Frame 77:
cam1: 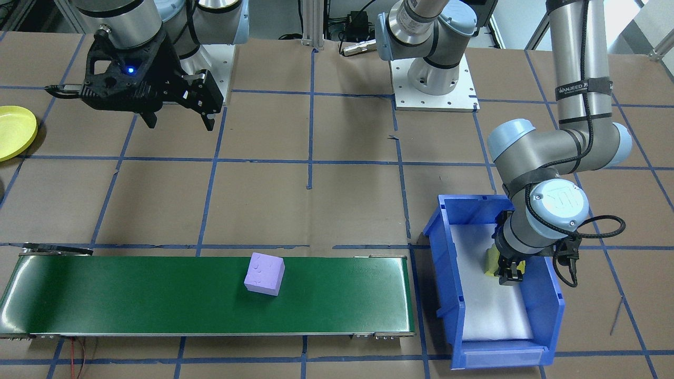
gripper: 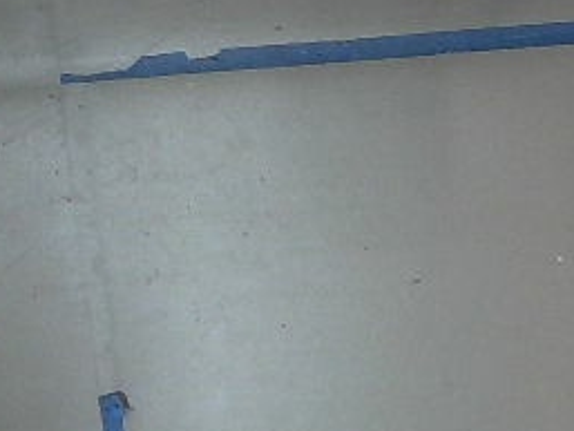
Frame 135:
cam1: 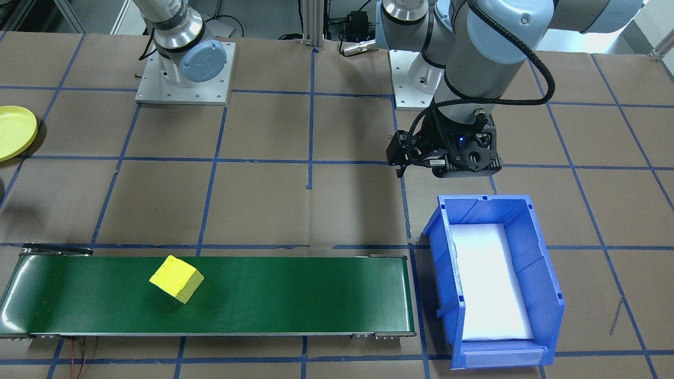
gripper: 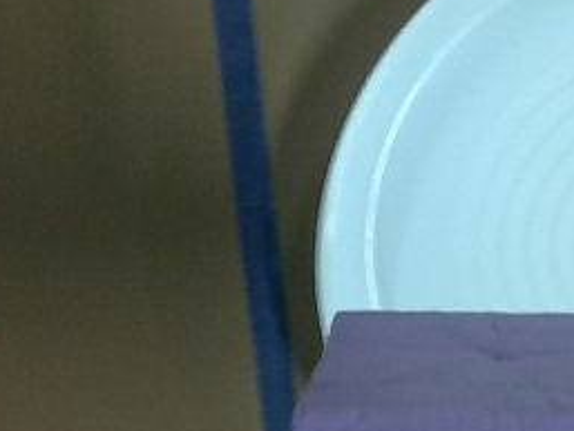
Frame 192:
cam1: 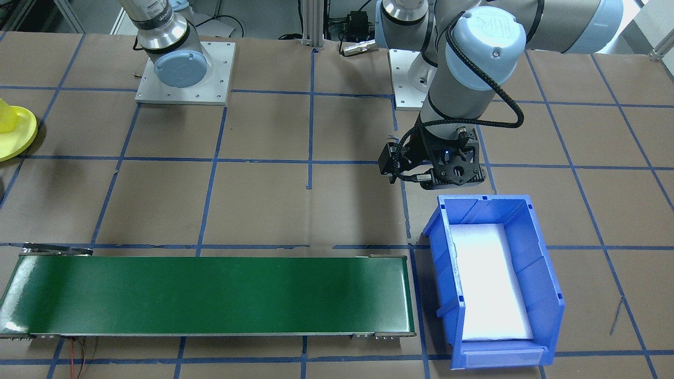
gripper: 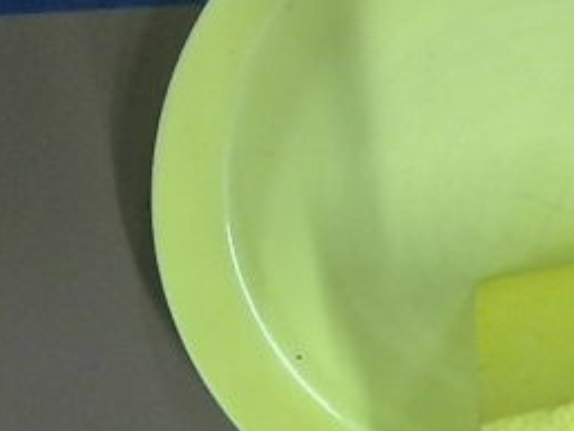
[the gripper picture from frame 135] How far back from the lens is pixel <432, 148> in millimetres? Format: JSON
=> {"estimate_mm": 268}
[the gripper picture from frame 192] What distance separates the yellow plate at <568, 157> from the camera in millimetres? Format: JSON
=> {"estimate_mm": 243}
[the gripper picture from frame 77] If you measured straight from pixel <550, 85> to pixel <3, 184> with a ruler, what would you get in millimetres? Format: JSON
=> {"estimate_mm": 262}
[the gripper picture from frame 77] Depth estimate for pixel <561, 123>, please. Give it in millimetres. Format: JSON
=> {"estimate_mm": 459}
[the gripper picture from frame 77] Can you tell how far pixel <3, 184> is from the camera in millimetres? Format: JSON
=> {"estimate_mm": 515}
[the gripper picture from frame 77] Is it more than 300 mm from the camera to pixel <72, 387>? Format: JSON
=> {"estimate": true}
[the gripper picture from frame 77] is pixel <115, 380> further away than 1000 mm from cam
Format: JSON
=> {"estimate": false}
